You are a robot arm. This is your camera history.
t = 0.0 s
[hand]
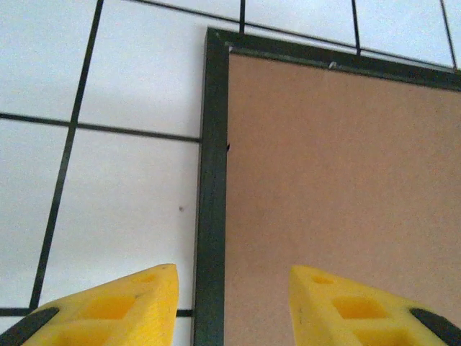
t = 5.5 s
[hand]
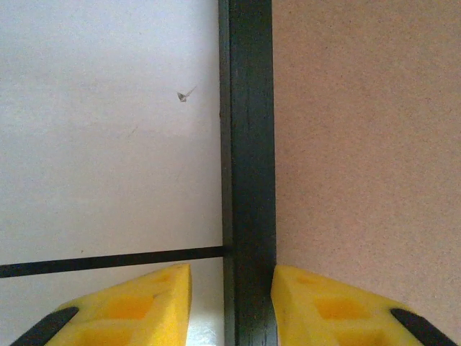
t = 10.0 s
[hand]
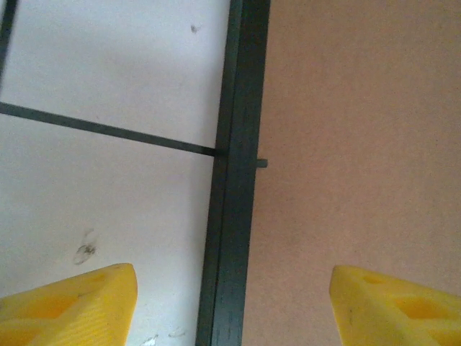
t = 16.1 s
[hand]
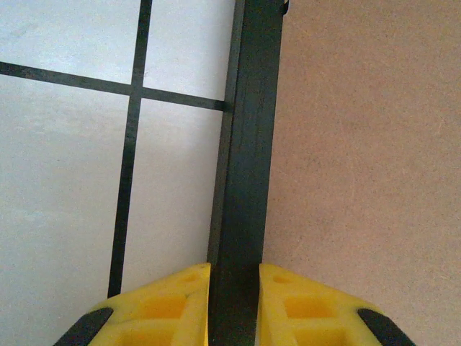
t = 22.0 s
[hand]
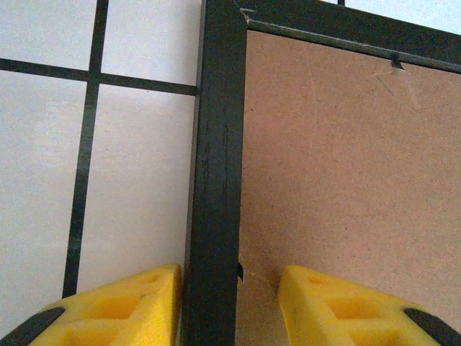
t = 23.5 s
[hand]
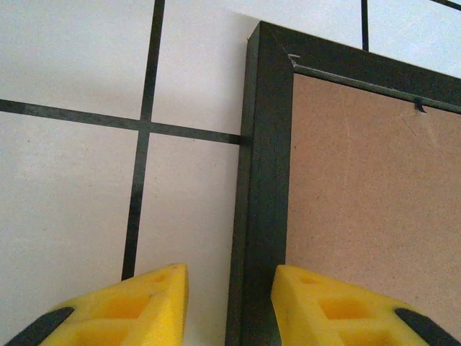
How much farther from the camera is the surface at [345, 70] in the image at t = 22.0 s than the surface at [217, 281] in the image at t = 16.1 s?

1.3 inches

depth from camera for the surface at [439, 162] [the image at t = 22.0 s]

around 5.1 inches

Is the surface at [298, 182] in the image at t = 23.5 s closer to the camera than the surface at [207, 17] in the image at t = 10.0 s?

yes

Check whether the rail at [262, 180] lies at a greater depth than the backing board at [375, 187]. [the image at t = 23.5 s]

no

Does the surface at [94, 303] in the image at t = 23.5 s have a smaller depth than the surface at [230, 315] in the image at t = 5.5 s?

yes

